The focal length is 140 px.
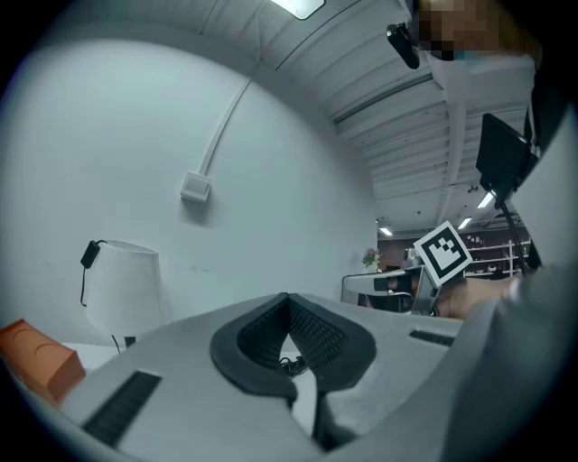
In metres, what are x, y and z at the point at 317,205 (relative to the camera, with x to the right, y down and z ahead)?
(0.180, -0.157, 0.850)

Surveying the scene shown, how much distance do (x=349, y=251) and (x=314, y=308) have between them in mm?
1128

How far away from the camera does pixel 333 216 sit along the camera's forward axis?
0.970 meters

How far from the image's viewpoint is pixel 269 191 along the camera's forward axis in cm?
62.5

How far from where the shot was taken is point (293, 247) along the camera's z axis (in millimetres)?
687

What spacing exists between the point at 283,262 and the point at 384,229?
512.6cm

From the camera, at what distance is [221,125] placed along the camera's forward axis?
18.82 inches

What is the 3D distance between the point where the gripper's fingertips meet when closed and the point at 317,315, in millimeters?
37

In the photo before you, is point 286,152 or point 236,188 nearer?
point 236,188

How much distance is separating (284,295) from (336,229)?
94.7 cm

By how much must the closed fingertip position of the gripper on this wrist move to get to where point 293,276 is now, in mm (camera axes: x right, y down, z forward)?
(11, 185, 560)

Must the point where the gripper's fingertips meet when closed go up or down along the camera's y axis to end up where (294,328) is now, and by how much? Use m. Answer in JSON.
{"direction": "down", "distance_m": 0.024}

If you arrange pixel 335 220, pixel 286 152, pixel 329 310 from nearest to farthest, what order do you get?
1. pixel 329 310
2. pixel 286 152
3. pixel 335 220

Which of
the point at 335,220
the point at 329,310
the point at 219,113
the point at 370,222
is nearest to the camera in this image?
the point at 329,310

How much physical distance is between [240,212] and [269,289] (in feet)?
1.170

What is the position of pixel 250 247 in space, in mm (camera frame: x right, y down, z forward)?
(-158, 74, 541)

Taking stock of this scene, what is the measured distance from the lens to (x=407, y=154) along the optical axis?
143.7 cm

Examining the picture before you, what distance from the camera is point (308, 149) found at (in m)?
0.857

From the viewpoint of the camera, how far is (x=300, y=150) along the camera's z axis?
798 millimetres

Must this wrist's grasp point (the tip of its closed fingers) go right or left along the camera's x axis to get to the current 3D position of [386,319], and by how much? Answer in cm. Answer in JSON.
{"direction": "right", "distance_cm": 4.8}

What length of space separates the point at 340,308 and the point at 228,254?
481 mm

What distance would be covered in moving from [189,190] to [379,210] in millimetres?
4166

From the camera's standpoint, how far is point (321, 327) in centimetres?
7.0

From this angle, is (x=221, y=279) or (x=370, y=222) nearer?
(x=221, y=279)

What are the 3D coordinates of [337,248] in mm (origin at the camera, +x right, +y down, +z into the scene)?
(354, 139, 967)

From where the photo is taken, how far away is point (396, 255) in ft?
16.207
